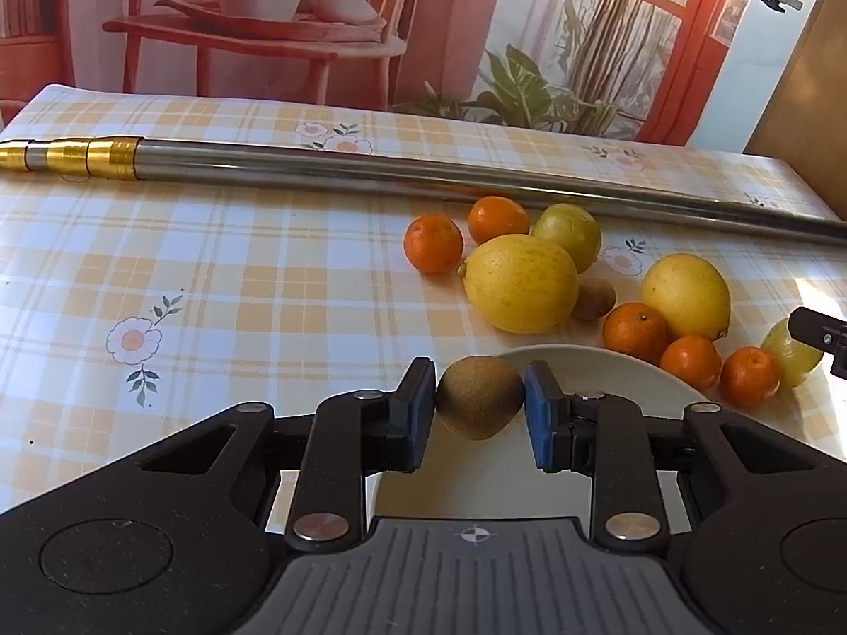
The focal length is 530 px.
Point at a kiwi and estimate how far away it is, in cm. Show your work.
Location: (480, 394)
Edge pixels: (450, 427), (506, 362)
Apparent size = √((506 − 450)² + (427 − 362)²) = 86 px
Actual size ≈ 2.4 cm
Depth = focal length × actual size ÷ apparent size = 530 × 2.4 ÷ 86 = 14.8 cm
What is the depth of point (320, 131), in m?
0.420
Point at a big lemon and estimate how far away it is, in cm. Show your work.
Location: (519, 279)
Edge pixels: (464, 283), (578, 283)
Apparent size = 578 − 464 = 114 px
Actual size ≈ 6.1 cm
Depth = focal length × actual size ÷ apparent size = 530 × 6.1 ÷ 114 = 28.4 cm
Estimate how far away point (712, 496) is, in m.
0.071
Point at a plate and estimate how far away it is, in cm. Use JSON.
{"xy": [480, 480], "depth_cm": 22.0}
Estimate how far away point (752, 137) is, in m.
0.703
